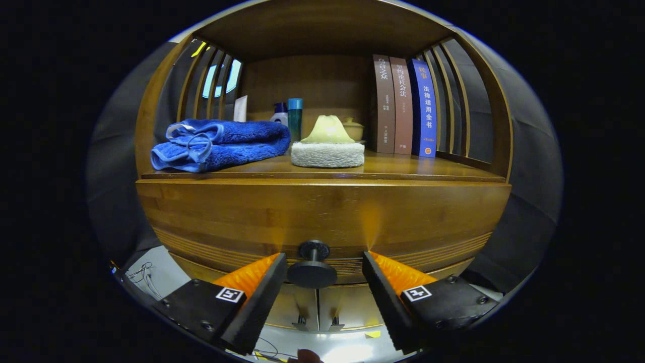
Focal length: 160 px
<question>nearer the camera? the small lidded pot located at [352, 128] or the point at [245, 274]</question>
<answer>point at [245, 274]</answer>
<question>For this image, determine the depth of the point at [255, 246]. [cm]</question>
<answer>12.8</answer>
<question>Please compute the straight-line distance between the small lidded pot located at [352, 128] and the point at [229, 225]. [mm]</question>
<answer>324</answer>
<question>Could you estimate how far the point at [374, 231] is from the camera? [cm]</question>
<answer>12.4</answer>
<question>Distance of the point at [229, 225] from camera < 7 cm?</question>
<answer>No</answer>
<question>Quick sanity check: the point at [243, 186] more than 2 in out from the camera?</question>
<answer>Yes</answer>
